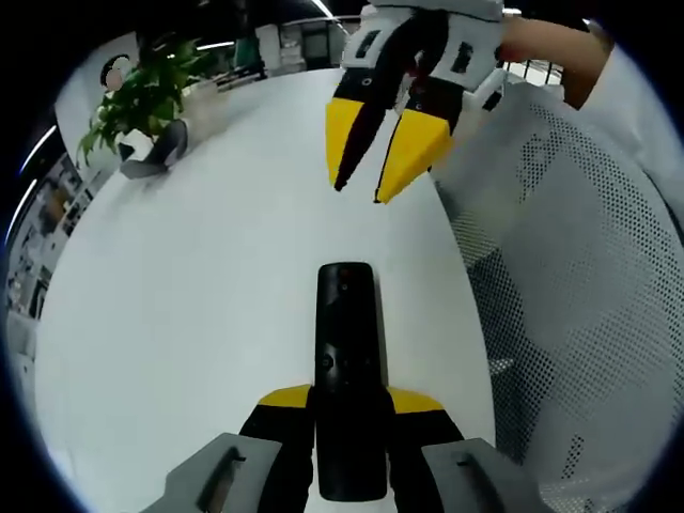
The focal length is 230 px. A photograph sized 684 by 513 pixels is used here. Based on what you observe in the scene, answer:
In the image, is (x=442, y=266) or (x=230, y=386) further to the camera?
(x=442, y=266)

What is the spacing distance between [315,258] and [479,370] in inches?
5.69

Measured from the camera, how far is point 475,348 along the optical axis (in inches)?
5.18

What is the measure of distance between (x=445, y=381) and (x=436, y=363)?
0.01 meters

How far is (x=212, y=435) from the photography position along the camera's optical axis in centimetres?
10.1

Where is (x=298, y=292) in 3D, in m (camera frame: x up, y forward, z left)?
(-0.013, 0.158, 0.039)

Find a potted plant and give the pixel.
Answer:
(144,91)

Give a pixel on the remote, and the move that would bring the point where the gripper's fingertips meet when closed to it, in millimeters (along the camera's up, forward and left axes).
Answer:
[347, 353], offset (8, -7, 1)

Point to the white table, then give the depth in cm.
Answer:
(192, 321), 14.6 cm

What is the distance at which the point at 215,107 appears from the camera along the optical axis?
1.060ft

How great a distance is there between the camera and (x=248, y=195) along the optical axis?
0.22 meters

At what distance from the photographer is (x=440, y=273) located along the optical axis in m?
0.16

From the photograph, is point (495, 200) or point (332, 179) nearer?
point (332, 179)

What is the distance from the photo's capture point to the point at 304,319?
5.81 inches

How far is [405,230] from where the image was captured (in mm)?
186

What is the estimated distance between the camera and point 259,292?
159 millimetres

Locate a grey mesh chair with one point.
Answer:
(577, 278)

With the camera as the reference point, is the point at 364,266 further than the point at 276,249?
No

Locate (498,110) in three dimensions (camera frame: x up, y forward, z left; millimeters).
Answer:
(158, 141, -139)

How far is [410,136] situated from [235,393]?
0.17m

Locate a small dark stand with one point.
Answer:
[160, 150]

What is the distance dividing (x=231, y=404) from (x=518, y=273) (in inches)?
9.92
